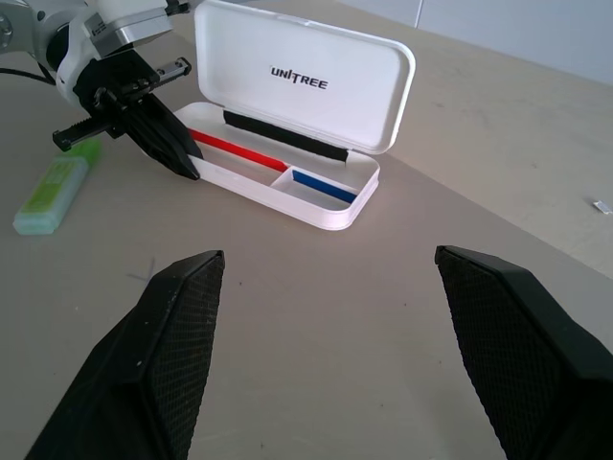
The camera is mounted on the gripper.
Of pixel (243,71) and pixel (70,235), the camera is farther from pixel (243,71).
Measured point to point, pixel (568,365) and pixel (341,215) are 21 cm apart.
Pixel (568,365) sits 6 cm from the camera.
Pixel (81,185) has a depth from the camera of 30 cm.
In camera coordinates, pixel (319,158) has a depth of 35 cm.
